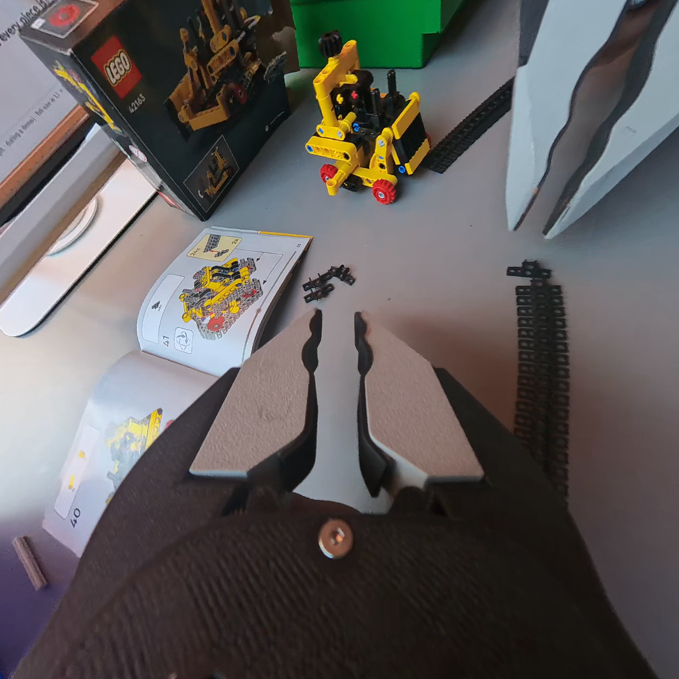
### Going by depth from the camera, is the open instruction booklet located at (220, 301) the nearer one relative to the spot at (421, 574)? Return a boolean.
False

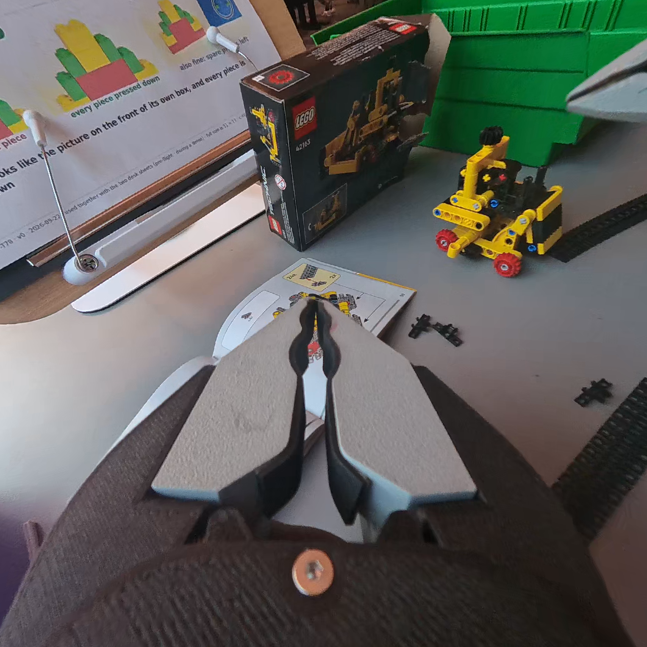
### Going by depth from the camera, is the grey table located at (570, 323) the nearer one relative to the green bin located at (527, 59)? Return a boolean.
True

